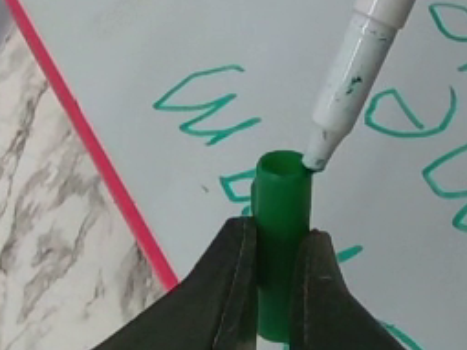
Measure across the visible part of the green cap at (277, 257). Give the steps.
True size ~ 4.1 cm
Endpoints: (273, 341), (283, 150)
Apparent size = sqrt((283 - 273)**2 + (341 - 150)**2) = 191 px
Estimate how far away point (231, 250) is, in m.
0.13
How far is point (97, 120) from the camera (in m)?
0.32
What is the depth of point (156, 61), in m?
0.35
